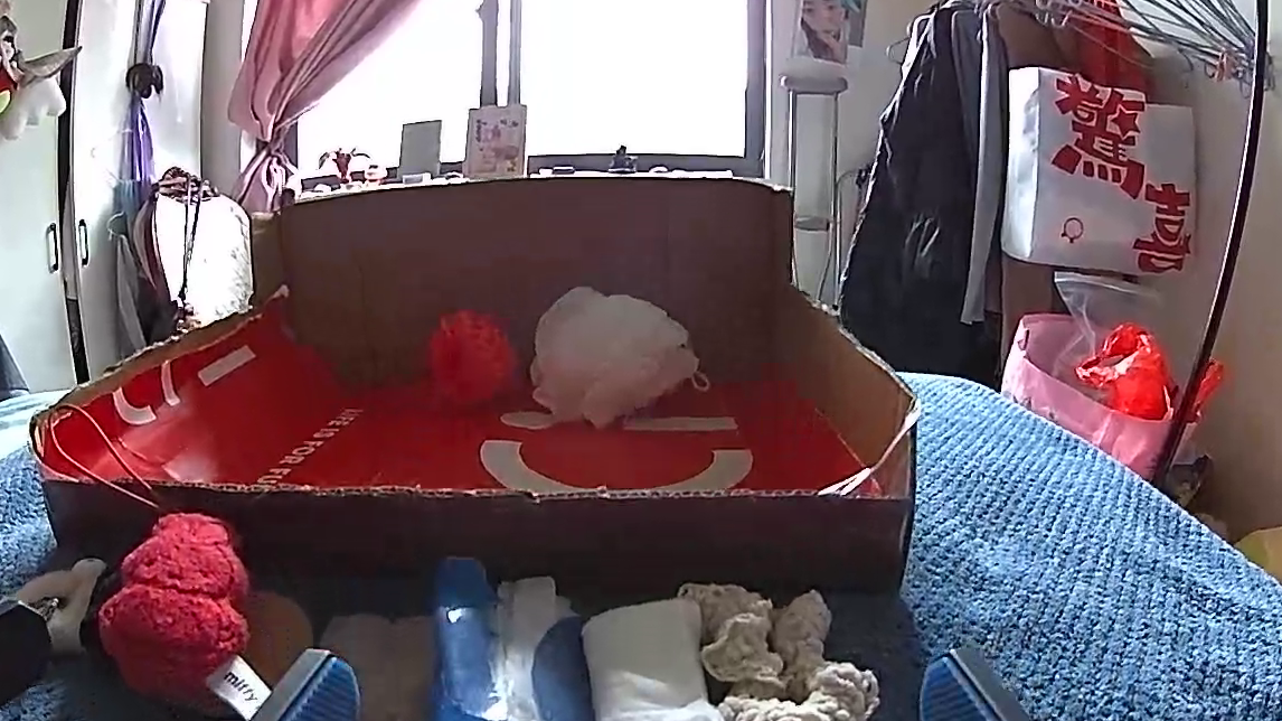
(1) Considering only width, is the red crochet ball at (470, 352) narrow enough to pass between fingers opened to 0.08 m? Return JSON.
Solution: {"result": true}
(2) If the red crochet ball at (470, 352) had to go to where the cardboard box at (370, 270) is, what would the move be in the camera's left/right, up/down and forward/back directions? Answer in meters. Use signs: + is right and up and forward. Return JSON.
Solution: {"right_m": -0.089, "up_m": 0.069, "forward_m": 0.060}
